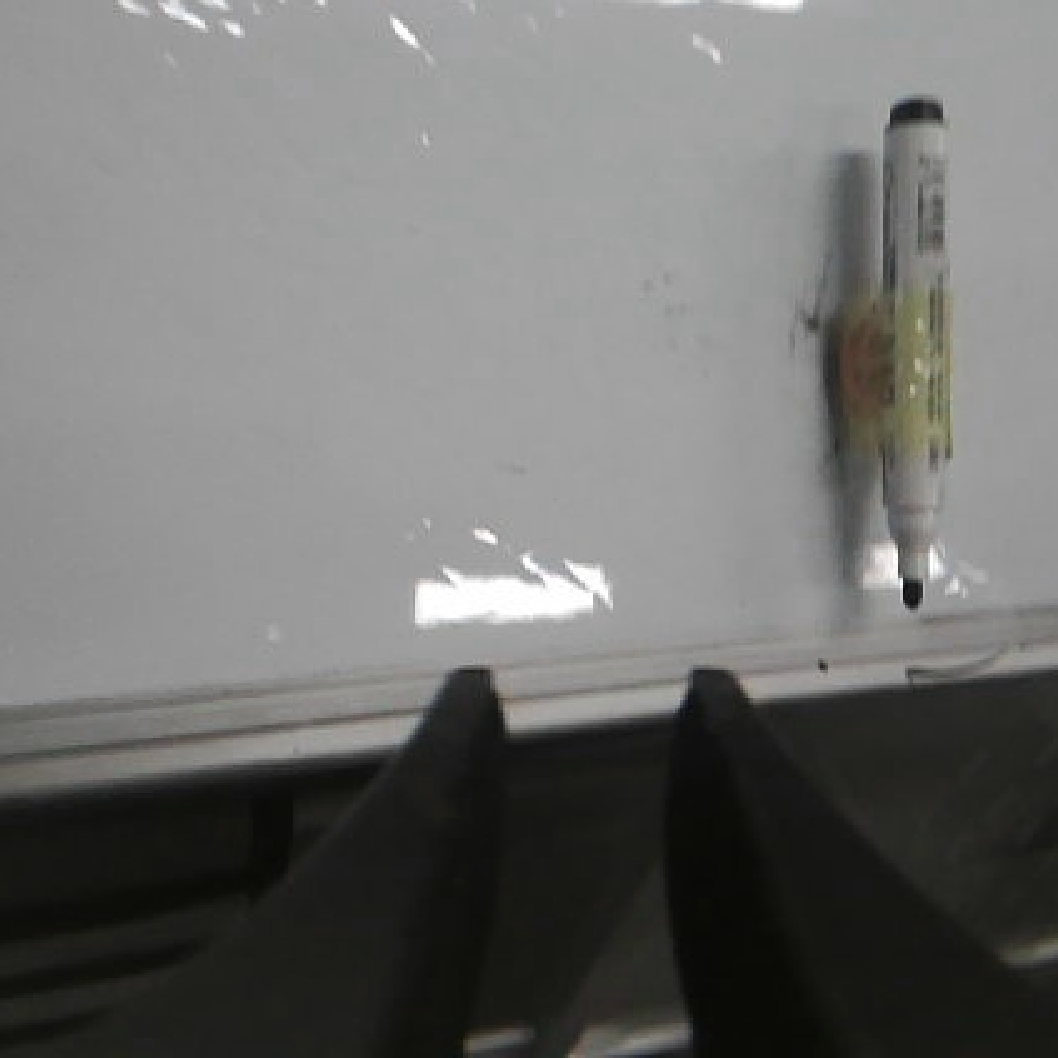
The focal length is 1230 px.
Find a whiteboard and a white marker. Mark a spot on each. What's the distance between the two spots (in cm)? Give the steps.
Whiteboard: at (318, 256), depth ≈ 27.3 cm
White marker: at (919, 443), depth ≈ 30.2 cm
Difference in the image plane ≈ 14.7 cm
Depth difference = 30.2 - 27.3 = 2.9 cm
Distance = √(difference in the image plane² + depth difference²) = √(14.7² + 2.9²) = 15.0 cm
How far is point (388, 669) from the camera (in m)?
0.28
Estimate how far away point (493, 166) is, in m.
0.29
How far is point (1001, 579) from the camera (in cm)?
34.1
